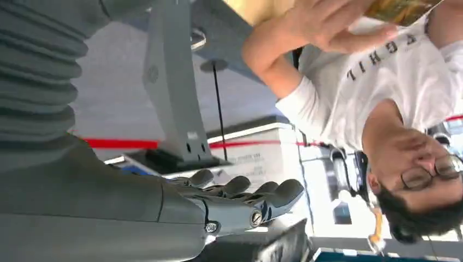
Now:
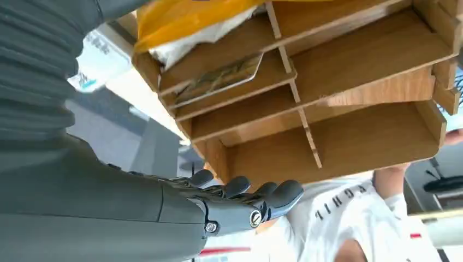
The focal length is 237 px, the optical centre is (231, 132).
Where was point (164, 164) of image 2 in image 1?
[177, 53]
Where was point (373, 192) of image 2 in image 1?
[424, 41]
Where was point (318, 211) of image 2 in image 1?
[350, 71]
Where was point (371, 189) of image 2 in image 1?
[421, 38]
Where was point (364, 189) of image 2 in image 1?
[414, 39]
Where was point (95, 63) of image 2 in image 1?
out of view
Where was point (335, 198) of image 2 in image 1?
[373, 54]
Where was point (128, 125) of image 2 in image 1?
[135, 19]
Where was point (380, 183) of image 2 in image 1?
[437, 26]
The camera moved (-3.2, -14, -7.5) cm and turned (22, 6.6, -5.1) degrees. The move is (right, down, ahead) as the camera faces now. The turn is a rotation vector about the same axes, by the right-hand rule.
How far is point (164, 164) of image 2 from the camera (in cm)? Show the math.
Same point in image 1: (177, 53)
Lens distortion: small
Corrected for the turn = (177, 53) rotated by (-22, -6.6, 5.1) degrees = (154, 140)
Disparity in y = 140 - 164 = -24 px
Pixels from centre = 140 - 132 = 8 px
Depth = (focal length × move down - pixels from centre × move ahead) / disparity = (237 × (-14) - 8 × (-7.5)) / (-24) = (-3318 - (-60)) / (-24) = -3258 / (-24) = 135.8 cm
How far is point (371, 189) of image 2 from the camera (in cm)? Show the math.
Same point in image 1: (421, 38)
Lens distortion: small
Corrected for the turn = (421, 38) rotated by (-22, -6.6, 5.1) degrees = (374, 150)
Disparity in y = 150 - 189 = -39 px
Pixels from centre = 150 - 132 = 18 px
Depth = (focal length × move down - pixels from centre × move ahead) / disparity = (237 × (-14) - 18 × (-7.5)) / (-39) = (-3318 - (-135)) / (-39) = -3183 / (-39) = 81.6 cm
